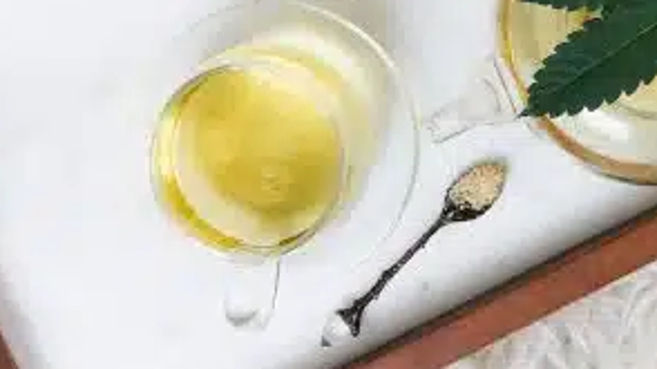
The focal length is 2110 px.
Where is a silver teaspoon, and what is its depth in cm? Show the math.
Location: (454, 211)
Opposite edges: (322, 343), (501, 164)
Apparent size = √((501 − 322)² + (343 − 164)²) = 253 px
Physical size ≈ 10.6 cm
Depth = focal length × physical size ÷ apparent size = 2110 × 10.6 ÷ 253 = 88.4 cm
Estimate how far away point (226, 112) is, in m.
0.89
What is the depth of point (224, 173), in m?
0.89
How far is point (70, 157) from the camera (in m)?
0.91
